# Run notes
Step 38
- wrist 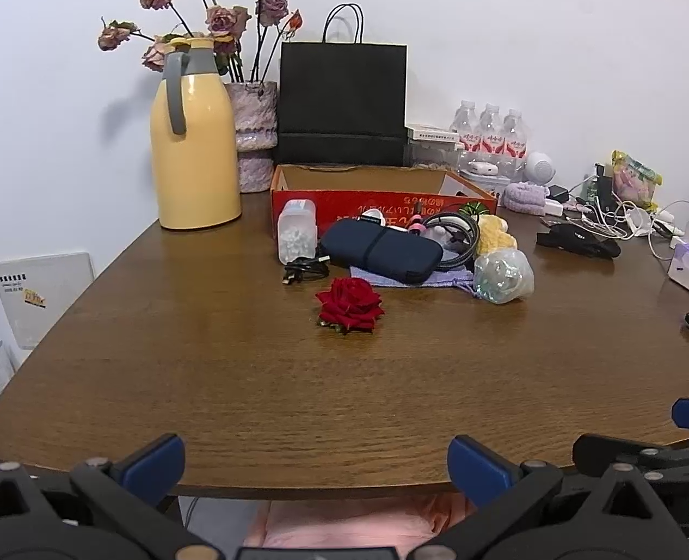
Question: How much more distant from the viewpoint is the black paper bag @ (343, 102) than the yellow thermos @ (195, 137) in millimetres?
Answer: 211 millimetres

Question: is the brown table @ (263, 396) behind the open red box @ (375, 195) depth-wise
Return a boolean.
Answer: false

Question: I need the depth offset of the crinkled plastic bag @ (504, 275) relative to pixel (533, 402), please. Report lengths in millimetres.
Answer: 120 millimetres

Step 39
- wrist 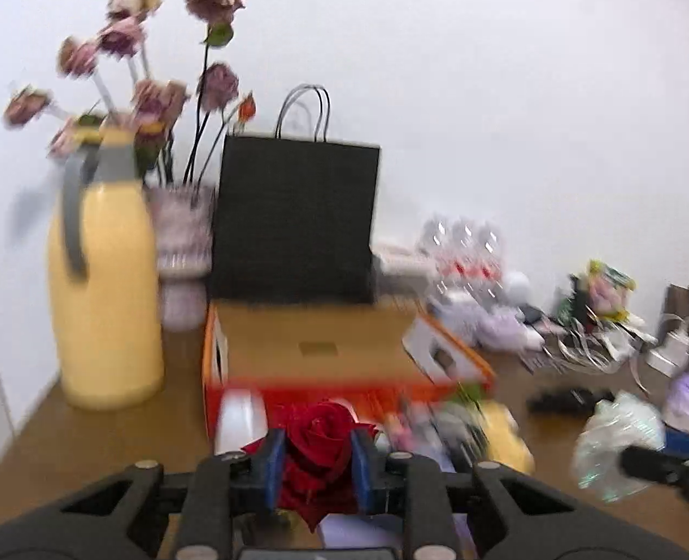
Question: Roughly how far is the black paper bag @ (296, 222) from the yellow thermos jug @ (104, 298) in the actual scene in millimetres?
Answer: 331 millimetres

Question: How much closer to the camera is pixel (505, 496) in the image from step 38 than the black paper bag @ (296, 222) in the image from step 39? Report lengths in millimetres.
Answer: 560 millimetres

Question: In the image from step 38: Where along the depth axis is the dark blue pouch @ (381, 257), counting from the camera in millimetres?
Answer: 437 millimetres

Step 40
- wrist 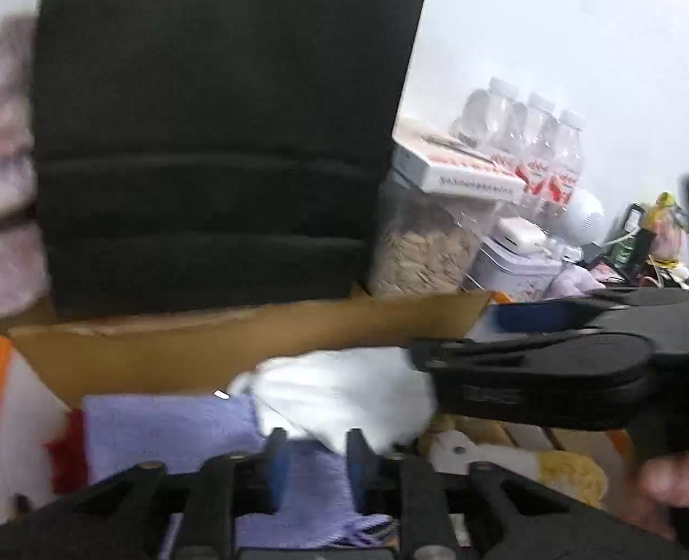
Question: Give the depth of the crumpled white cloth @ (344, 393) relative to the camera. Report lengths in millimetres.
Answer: 203 millimetres

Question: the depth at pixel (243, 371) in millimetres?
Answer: 227 millimetres

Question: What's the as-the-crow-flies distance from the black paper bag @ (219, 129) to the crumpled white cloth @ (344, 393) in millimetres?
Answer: 184 millimetres

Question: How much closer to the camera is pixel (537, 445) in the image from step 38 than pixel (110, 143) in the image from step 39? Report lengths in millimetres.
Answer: 125 millimetres

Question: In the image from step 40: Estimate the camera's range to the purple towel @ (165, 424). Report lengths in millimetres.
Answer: 171 millimetres

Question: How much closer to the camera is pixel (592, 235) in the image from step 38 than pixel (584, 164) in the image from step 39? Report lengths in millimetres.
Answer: 233 millimetres

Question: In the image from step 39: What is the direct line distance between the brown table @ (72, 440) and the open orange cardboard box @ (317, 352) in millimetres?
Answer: 357 millimetres

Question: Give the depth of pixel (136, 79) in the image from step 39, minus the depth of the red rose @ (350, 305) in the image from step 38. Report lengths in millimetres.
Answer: 252 millimetres

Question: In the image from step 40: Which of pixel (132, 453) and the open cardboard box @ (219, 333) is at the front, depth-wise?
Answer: pixel (132, 453)

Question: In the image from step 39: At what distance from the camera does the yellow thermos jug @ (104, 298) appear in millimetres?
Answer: 372 millimetres

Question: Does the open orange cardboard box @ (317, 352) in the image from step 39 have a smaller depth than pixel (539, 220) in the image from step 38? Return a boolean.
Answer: true

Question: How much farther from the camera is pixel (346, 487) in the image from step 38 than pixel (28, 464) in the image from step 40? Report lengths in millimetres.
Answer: 77 millimetres

